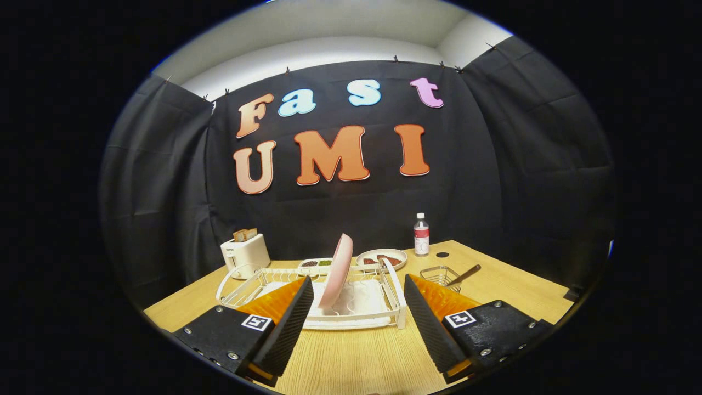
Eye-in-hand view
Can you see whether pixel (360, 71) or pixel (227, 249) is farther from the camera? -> Pixel (360, 71).
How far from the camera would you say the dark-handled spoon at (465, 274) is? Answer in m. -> Roughly 0.257 metres.
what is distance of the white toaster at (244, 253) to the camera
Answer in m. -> Roughly 0.507 metres.
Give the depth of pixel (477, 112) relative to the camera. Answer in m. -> Roughly 0.725 metres.
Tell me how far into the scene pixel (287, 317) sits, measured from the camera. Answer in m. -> Roughly 0.078 metres.
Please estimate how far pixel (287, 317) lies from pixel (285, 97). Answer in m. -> Roughly 1.096 metres.
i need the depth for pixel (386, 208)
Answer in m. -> Roughly 0.820 metres.
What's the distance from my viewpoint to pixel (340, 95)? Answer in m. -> Roughly 0.780 metres.
